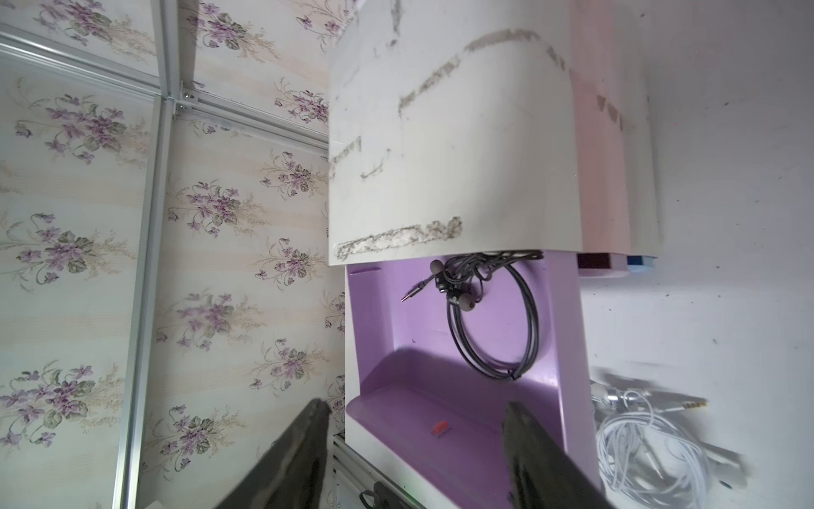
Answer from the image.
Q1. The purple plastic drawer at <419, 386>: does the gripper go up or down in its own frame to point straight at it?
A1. It's down.

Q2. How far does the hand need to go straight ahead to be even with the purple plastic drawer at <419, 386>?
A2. Close to 122 millimeters.

